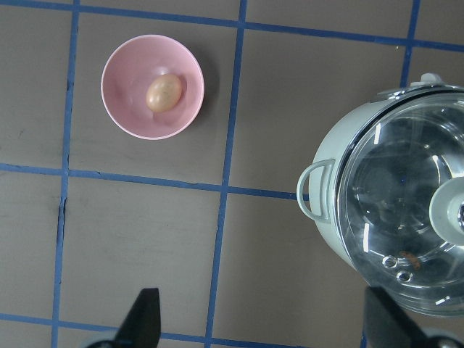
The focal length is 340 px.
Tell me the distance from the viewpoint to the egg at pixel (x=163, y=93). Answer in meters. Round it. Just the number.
0.46
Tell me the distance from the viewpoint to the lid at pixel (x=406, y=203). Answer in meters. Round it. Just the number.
0.44
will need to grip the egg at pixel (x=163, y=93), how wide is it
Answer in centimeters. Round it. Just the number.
4
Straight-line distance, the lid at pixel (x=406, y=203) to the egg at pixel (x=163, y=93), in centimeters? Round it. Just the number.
36
